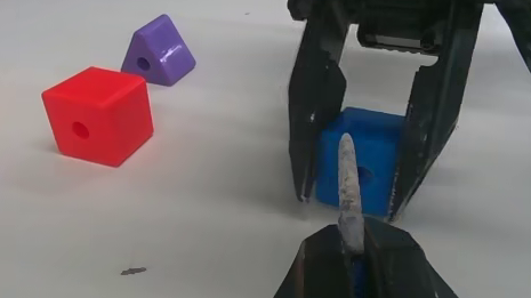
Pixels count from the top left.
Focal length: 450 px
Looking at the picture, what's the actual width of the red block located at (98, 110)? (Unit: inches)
I'd say 1.5 inches.
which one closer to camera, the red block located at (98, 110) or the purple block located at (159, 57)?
The red block is closer.
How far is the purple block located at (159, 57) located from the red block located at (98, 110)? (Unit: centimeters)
Estimated: 7.7 centimeters.
